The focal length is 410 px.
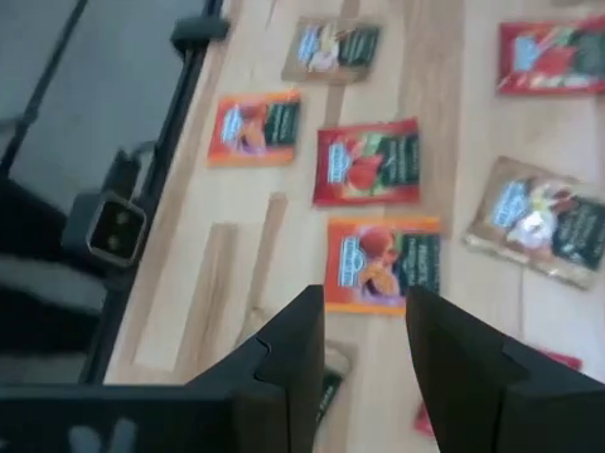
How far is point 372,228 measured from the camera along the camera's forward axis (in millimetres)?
279

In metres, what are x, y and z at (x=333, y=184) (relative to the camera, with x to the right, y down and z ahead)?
(0.023, -0.031, 0.299)

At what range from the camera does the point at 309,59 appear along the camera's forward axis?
0.351m

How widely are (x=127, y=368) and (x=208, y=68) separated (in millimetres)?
266

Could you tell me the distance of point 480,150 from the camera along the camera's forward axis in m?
0.278

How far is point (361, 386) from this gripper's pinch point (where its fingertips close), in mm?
160

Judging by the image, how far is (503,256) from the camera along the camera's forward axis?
0.246m

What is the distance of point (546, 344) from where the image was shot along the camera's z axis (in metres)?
0.224

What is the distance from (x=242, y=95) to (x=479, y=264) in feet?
0.789

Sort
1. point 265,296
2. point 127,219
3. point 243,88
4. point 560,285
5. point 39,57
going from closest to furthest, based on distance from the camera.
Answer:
point 560,285 → point 265,296 → point 127,219 → point 243,88 → point 39,57

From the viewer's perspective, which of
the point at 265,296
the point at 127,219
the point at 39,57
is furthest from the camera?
the point at 39,57

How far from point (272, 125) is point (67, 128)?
1.454 m

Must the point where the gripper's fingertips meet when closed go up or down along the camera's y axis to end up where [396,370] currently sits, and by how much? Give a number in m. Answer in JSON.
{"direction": "down", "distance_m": 0.068}

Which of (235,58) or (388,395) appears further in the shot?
(235,58)

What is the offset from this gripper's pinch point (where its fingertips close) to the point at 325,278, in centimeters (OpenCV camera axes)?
(-0.1, 1.6, 16.8)

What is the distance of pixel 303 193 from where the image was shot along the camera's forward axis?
1.007 feet

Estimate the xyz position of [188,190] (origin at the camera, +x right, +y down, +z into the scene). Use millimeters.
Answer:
(-93, -29, 340)

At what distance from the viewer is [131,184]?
1.074 feet

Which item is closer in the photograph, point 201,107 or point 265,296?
point 265,296

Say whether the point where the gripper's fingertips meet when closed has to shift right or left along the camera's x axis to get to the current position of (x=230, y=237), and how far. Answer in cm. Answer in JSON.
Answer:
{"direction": "left", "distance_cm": 7.1}

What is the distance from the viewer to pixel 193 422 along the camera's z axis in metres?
0.037

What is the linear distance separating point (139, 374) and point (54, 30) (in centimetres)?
197.1

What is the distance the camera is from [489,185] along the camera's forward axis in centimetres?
26.4

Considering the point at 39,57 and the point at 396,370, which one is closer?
the point at 396,370

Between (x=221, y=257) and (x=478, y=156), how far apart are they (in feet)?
0.649

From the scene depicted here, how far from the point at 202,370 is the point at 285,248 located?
0.329ft

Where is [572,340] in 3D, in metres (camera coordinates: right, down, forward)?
(0.153, 0.064, 0.220)
